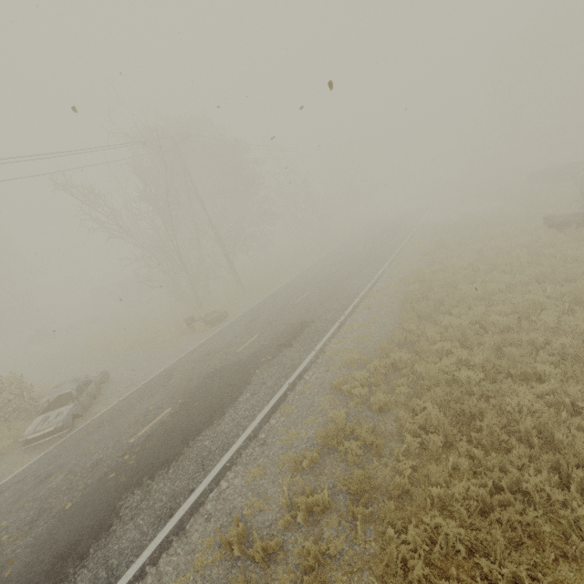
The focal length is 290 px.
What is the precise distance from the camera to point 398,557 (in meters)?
4.65

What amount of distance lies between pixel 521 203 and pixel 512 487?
24.7 meters

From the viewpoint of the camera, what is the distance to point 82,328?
102 feet

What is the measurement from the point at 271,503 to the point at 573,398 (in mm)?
6720

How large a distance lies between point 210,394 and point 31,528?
5.08 metres

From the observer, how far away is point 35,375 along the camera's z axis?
20234 millimetres

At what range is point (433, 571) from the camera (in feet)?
14.0

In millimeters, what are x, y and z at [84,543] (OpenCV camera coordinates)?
(-4413, 5344, 6207)

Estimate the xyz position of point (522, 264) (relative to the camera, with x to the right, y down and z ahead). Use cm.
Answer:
(1000, -121, 1267)

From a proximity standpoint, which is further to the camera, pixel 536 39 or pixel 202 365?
pixel 536 39

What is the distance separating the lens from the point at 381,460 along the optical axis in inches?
247

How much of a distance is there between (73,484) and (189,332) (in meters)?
10.6

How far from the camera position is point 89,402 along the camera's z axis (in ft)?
41.6

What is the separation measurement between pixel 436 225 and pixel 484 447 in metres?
22.5

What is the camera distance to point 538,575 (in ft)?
11.9

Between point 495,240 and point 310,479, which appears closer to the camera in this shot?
point 310,479

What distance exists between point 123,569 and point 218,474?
7.30ft

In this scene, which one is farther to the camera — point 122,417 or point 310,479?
point 122,417

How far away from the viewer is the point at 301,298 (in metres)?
16.8

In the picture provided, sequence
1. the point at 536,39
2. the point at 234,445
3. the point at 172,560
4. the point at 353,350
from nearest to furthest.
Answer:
1. the point at 172,560
2. the point at 234,445
3. the point at 353,350
4. the point at 536,39

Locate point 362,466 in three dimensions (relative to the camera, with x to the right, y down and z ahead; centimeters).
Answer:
(151, 373, 623)

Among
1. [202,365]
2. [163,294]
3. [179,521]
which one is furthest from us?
[163,294]

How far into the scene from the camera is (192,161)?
2814cm
